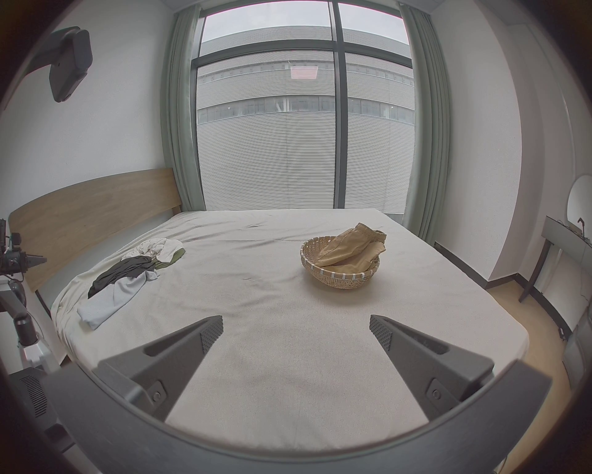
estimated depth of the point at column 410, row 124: 1.079 m
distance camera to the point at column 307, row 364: 0.270 m
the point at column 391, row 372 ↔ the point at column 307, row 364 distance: 0.174 m
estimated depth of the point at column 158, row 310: 0.376 m
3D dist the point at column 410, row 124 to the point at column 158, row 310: 2.085 m
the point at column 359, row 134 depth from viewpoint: 1.182 m
